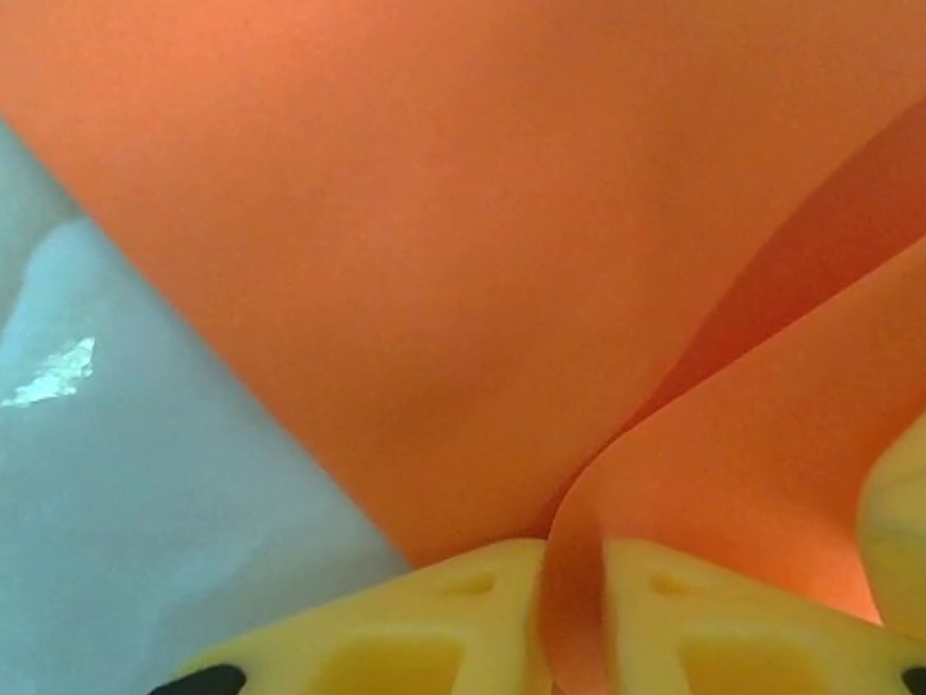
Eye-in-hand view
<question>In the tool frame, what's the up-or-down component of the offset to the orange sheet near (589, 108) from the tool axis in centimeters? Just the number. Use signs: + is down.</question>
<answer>-4.8</answer>
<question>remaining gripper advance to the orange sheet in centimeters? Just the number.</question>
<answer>1.6</answer>
